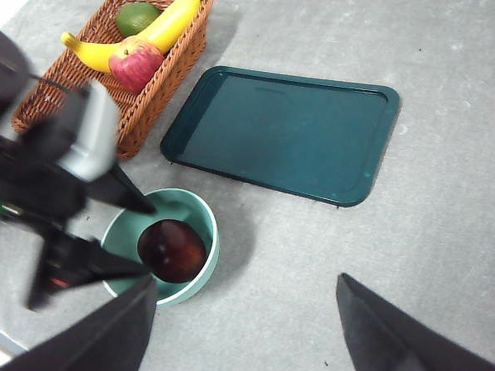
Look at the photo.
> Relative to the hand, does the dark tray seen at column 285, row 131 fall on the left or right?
Right
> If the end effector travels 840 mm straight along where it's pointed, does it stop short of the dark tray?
Nope
